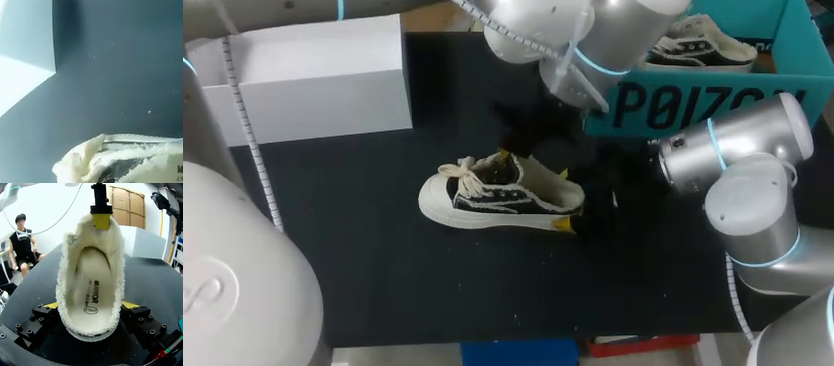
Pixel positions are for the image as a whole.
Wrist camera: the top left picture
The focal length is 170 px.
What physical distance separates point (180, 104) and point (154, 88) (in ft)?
0.134

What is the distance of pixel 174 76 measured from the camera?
7.66 inches

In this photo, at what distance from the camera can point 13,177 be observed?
0.364m

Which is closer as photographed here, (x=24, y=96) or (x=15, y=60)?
(x=15, y=60)

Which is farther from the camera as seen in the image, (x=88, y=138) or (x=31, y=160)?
(x=31, y=160)

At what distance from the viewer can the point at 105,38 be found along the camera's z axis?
10.61 inches

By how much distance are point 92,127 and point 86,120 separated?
0.050ft

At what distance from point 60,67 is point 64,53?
27 mm

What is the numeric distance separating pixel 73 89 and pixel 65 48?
0.091 meters

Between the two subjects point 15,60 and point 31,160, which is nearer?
point 15,60

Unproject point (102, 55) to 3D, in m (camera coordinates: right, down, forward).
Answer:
(0.017, -0.059, 0.265)

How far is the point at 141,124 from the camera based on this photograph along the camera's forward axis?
0.207 meters

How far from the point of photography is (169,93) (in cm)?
19.4

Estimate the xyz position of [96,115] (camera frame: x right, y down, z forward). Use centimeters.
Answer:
(0.8, 3.5, 24.9)

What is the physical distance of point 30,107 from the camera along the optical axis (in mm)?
350

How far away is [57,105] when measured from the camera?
11.83 inches

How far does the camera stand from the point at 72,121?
0.274 m
